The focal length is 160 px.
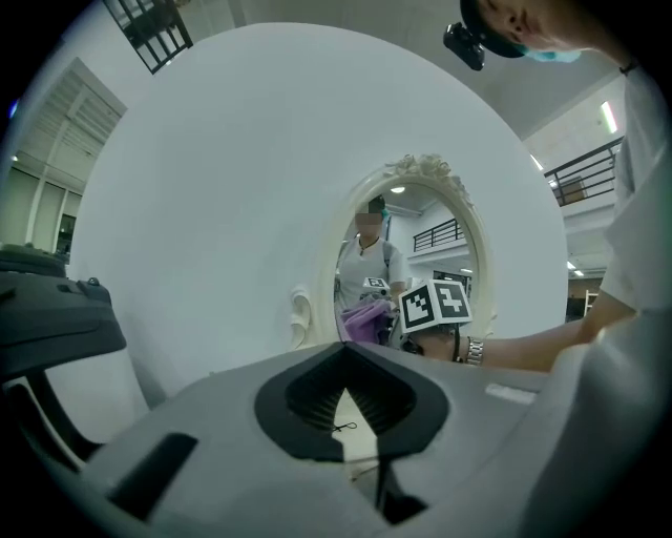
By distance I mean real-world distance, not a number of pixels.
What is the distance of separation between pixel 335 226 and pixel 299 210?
0.290ft

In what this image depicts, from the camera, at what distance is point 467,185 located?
40.6 cm

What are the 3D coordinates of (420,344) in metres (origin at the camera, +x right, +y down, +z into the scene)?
(0.124, 0.119, 0.215)

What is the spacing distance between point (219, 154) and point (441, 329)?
63.2cm

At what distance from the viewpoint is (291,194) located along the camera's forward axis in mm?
340

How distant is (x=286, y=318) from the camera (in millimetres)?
329

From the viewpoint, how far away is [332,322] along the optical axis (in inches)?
13.26

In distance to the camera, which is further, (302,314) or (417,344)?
(302,314)

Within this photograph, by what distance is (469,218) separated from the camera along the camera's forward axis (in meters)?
0.399

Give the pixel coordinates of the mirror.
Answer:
[404, 247]

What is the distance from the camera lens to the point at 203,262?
0.987 feet

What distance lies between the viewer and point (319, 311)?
0.331 metres

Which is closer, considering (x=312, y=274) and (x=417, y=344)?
(x=417, y=344)

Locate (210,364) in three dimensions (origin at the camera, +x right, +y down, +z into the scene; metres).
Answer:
(-0.311, 0.234, 0.284)

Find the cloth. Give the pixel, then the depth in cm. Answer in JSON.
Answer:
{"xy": [361, 319], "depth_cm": 33.2}

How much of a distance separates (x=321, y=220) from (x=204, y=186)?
32.6cm

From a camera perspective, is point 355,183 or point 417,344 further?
point 355,183

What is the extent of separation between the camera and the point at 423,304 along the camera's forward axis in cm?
20.4

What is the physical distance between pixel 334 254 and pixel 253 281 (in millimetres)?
188
